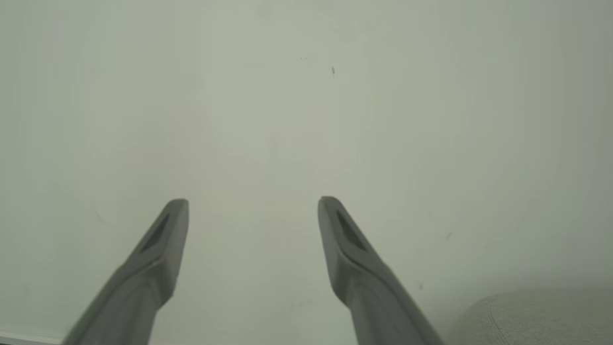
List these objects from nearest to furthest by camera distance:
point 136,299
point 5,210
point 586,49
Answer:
point 136,299
point 586,49
point 5,210

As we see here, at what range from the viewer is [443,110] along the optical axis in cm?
45.3

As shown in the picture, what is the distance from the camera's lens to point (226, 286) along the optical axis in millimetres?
534

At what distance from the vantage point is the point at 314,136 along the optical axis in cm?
46.7

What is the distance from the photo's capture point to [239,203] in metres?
0.495

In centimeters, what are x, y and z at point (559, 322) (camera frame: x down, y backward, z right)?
(15.2, -33.9, 25.5)

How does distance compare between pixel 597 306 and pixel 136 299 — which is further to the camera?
pixel 597 306

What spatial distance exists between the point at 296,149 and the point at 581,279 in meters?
0.462

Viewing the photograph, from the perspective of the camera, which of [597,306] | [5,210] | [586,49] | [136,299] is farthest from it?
[5,210]

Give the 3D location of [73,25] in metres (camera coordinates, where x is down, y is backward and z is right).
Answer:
(-0.213, -0.440, -0.334)

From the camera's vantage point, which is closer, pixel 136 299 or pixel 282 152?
pixel 136 299

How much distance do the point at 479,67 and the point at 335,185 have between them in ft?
0.754

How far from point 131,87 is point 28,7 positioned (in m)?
0.189

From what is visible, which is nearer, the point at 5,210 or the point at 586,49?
the point at 586,49

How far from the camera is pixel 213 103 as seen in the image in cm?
46.1

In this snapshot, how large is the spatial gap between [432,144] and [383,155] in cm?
6.4

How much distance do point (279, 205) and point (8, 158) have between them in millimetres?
471

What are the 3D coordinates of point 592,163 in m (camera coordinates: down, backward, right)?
(-0.011, -0.462, 0.373)

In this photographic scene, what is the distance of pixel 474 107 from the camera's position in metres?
0.451

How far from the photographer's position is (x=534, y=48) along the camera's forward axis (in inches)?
17.02

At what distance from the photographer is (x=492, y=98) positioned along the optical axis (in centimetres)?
44.7

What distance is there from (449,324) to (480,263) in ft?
0.377

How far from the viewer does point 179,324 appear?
0.561 metres
